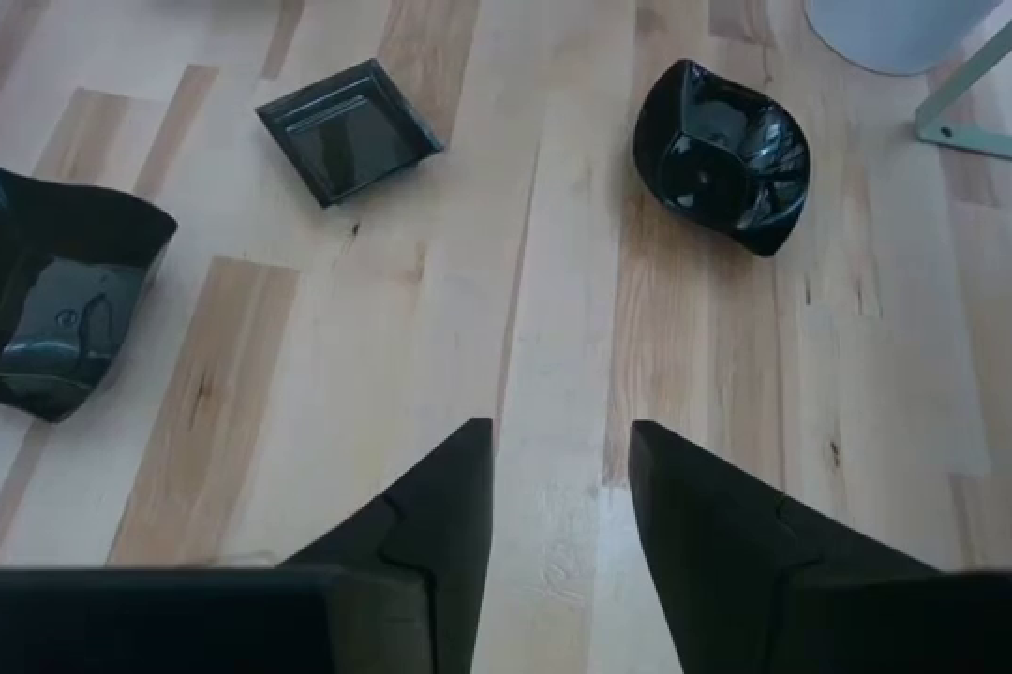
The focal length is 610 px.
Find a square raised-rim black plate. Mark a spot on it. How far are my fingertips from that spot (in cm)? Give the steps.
Where the fingertips would meet: at (565, 447), depth ~ 10.9 cm
Square raised-rim black plate: at (351, 133), depth ~ 28.2 cm
Forward = object depth - fingertip depth = 28.2 - 10.9 = 17.3 cm
Right of the fingertips ~ -8.2 cm
Down from the fingertips ~ -11.7 cm
Distance = sqrt(forward**2 + right**2 + down**2) = sqrt(17.3**2 + (-8.2)**2 + (-11.7)**2) = 22.4 cm
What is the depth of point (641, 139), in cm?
28.1
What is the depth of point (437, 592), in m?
0.061
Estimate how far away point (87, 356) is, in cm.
22.3
